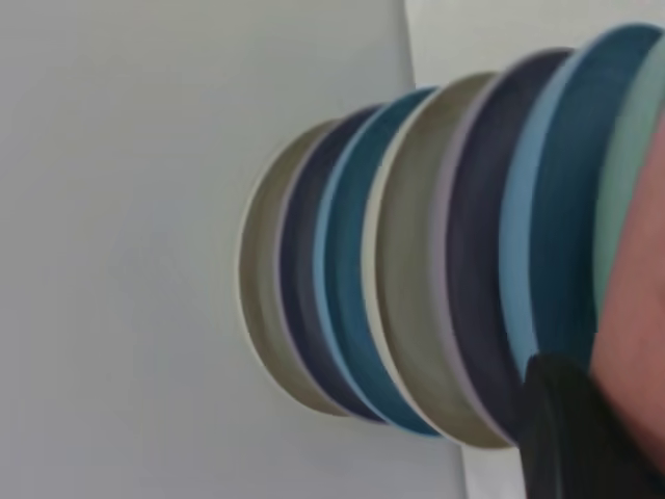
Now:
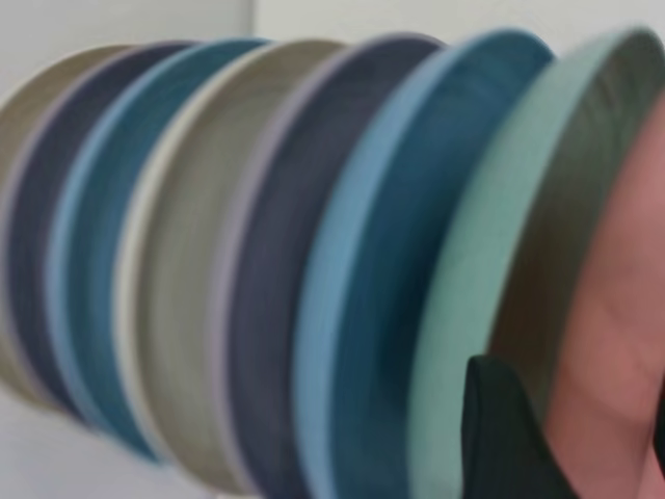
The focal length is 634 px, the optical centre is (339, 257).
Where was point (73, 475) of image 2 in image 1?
[346, 462]
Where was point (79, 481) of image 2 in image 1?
[351, 467]
